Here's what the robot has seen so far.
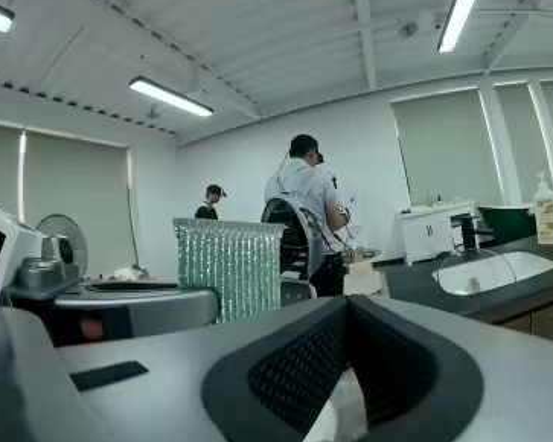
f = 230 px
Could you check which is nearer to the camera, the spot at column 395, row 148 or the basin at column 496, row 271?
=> The basin at column 496, row 271.
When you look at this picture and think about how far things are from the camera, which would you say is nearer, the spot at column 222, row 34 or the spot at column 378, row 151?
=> The spot at column 222, row 34.
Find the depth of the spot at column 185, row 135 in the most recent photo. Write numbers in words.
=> Three hundred ninety-eight centimetres.
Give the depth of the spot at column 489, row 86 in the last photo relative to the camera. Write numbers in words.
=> Two hundred three centimetres.
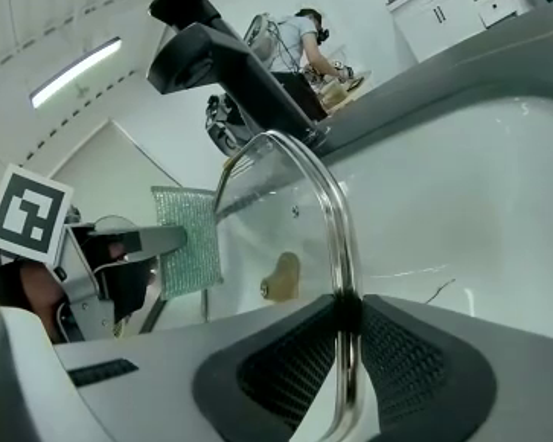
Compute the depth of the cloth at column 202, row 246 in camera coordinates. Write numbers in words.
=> Twenty-nine centimetres.
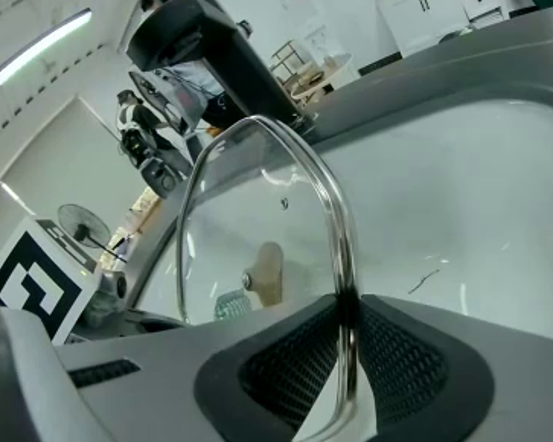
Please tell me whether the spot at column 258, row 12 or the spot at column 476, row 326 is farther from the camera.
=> The spot at column 258, row 12.
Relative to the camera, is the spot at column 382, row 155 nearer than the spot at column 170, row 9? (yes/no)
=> No.
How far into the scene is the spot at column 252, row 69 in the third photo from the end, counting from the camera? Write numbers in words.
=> Two hundred thirty-eight centimetres.
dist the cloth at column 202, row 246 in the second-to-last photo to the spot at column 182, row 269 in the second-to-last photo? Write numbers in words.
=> Four centimetres.
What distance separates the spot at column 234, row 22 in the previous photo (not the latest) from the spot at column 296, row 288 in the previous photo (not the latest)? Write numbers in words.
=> Three hundred four centimetres.
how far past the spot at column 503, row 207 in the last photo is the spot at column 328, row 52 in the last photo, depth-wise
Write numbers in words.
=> One hundred sixty-two centimetres.
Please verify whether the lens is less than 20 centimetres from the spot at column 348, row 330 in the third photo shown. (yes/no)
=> Yes.
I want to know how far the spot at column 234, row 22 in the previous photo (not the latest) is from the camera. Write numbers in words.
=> Two hundred fourteen centimetres.
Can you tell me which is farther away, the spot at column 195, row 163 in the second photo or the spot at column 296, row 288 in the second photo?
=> The spot at column 195, row 163 in the second photo.
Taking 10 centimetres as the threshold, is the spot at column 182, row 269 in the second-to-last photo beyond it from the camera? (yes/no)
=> Yes.
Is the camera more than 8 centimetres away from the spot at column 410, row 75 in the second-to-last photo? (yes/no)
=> Yes.
